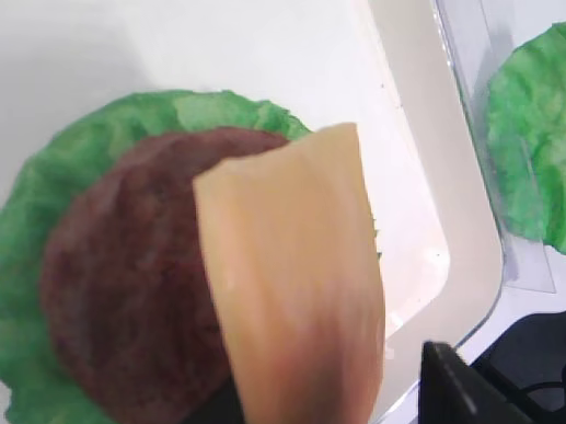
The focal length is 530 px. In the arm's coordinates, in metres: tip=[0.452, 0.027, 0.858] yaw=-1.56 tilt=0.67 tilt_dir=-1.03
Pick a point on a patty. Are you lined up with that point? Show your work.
Patty: pixel (127, 306)
Spot straight below the gripper: (223, 309)
Offset right in the image ≈ -0.041 m
Offset up in the image ≈ 0.012 m
Image right, in the arm's axes = (cos(yaw), sin(yaw)) = (cos(-1.56), sin(-1.56)) = (0.011, -1.000)
Image up, in the arm's axes = (-sin(yaw), cos(yaw)) = (1.000, 0.011)
Move = offset right · image right + offset up · image up = -0.041 · (0.011, -1.000) + 0.012 · (1.000, 0.011) = (0.012, 0.041) m
Target = tip + move = (0.452, 0.027) + (0.012, 0.041) = (0.464, 0.068) m
Distance to move = √(0.012² + 0.041²) = 0.043 m
Lined up (within 0.02 m)? 0.043 ≥ 0.02, so no
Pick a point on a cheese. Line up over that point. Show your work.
Cheese: pixel (286, 362)
Spot straight below the gripper: (223, 309)
Offset right in the image ≈ -0.029 m (measured parallel to the ground, though from here the point appears right of the landing spot)
Offset up in the image ≈ 0.010 m (measured parallel to the ground, though from here the point appears below the landing spot)
Image right, in the arm's axes = (cos(yaw), sin(yaw)) = (cos(-1.56), sin(-1.56)) = (0.011, -1.000)
Image up, in the arm's axes = (-sin(yaw), cos(yaw)) = (1.000, 0.011)
Move = offset right · image right + offset up · image up = -0.029 · (0.011, -1.000) + 0.010 · (1.000, 0.011) = (0.010, 0.029) m
Target = tip + move = (0.452, 0.027) + (0.010, 0.029) = (0.462, 0.056) m
Distance to move = √(0.010² + 0.029²) = 0.031 m
Lined up already (within 0.02 m)? 0.031 ≥ 0.02, so no
